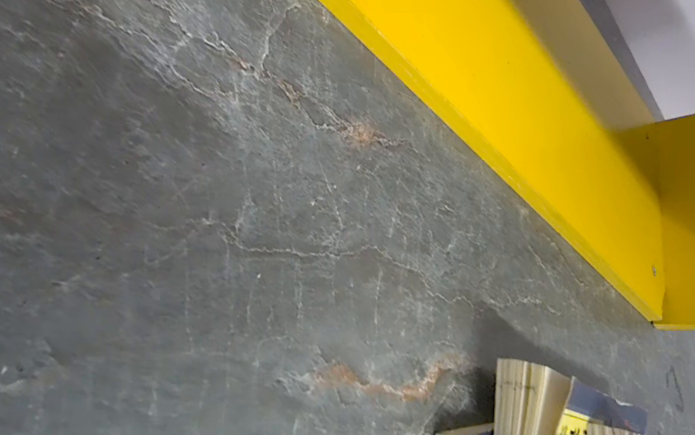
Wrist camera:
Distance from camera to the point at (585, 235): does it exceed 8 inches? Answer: yes
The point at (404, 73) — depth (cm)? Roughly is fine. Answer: It's about 28 centimetres away.
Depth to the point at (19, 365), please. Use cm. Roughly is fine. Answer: The point at (19, 365) sits about 15 centimetres away.
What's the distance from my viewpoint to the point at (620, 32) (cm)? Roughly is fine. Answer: About 61 centimetres.
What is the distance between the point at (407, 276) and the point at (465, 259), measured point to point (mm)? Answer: Close to 54 millimetres.
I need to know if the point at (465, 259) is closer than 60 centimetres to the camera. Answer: yes
